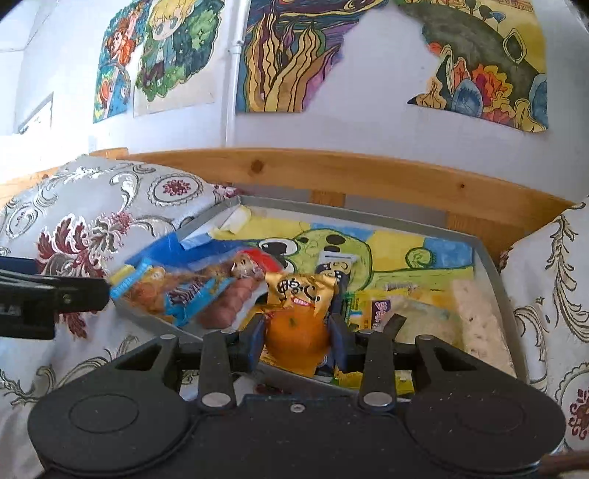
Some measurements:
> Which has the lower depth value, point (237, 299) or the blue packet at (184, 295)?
the blue packet at (184, 295)
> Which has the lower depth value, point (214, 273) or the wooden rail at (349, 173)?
point (214, 273)
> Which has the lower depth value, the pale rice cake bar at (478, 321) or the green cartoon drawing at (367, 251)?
the pale rice cake bar
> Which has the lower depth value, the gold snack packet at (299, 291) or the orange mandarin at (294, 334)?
the orange mandarin
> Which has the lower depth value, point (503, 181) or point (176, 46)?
point (503, 181)
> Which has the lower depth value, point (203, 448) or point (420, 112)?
point (203, 448)
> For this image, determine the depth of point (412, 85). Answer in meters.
0.330 metres
